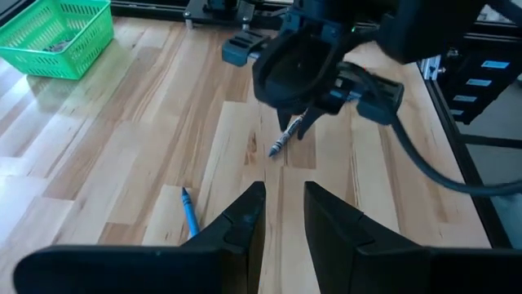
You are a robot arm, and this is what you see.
Toward the grey crayon located at (x=278, y=147), the blue crayon located at (x=185, y=197) must move in the image in this vertical direction: up.
The side of the image the grey crayon located at (x=278, y=147) must move toward to reach the blue crayon located at (x=185, y=197) is the left.
